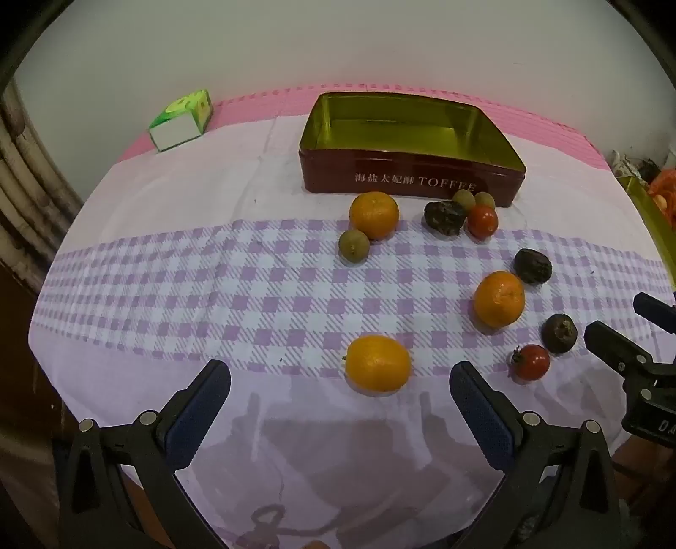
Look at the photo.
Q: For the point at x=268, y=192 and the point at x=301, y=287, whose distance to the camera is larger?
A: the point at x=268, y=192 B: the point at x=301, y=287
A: A
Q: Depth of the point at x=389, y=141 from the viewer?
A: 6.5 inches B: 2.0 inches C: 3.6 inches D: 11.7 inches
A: D
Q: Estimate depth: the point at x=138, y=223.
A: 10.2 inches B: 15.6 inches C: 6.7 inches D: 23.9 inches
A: A
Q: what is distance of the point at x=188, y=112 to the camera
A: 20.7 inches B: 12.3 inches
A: B
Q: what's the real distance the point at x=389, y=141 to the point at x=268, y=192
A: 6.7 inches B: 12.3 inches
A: A
